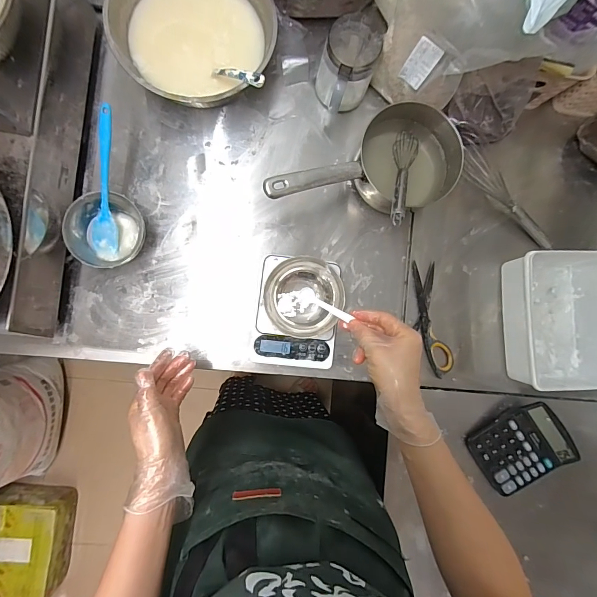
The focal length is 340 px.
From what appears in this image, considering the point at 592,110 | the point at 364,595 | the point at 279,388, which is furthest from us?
the point at 279,388

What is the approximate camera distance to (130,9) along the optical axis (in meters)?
0.512

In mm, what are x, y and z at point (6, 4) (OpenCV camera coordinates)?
(-413, -416, 485)

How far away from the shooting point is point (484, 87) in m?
0.552

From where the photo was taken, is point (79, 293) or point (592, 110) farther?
point (592, 110)

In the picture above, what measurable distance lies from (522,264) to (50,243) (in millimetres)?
735

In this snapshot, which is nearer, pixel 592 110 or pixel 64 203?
pixel 64 203

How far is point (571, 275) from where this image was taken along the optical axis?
60.9cm

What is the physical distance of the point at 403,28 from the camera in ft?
1.629

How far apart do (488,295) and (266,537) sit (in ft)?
1.729

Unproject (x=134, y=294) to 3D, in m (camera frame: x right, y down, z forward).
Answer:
(-0.264, -0.007, 0.552)

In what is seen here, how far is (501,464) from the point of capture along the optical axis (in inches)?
22.95

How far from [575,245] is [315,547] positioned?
0.666 meters

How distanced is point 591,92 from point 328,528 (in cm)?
77.6

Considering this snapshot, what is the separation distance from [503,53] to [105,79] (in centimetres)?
59.3

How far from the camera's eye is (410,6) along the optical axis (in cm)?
47.6

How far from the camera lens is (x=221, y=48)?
54.1 cm

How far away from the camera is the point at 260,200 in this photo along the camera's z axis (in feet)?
1.890

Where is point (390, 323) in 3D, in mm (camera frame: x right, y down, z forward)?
(110, 30, 410)

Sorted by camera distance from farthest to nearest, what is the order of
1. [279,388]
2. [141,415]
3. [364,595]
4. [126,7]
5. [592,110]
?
[279,388]
[592,110]
[126,7]
[141,415]
[364,595]

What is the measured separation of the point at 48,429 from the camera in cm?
112.7

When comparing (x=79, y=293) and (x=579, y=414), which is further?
(x=579, y=414)

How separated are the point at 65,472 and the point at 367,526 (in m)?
1.285
